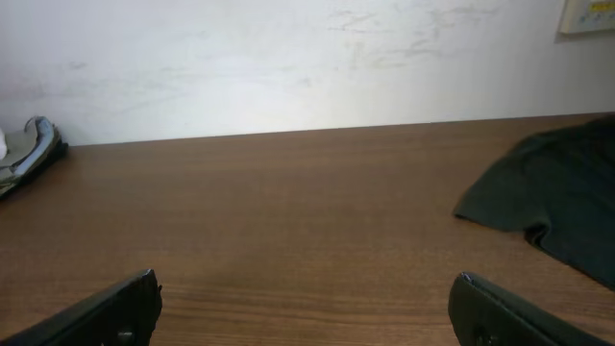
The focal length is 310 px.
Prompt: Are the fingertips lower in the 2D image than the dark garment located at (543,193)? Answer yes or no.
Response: yes

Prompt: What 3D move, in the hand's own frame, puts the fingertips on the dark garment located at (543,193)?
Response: right by 11.3 inches; down by 4.2 inches; forward by 10.2 inches

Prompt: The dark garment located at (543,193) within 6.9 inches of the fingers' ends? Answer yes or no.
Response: no

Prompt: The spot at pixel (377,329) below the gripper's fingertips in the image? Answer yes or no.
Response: yes

